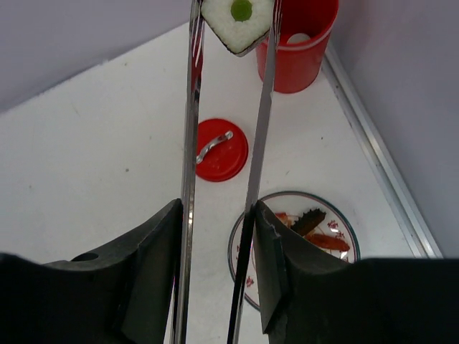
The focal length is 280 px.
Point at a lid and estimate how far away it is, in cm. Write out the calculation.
Pixel: (224, 161)
Endpoints: (221, 181), (223, 119)
Span in the image = sqrt((223 - 221)**2 + (181 - 119)**2) = 62 px
Physical span ~ 10.4 cm
Distance = focal length * physical span / span in the image = 280 * 10.4 / 62 = 47.0 cm
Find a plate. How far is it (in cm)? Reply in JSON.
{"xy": [294, 203], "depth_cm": 44.7}
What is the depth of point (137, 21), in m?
0.49
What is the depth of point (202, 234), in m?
0.48
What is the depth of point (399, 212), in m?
0.45
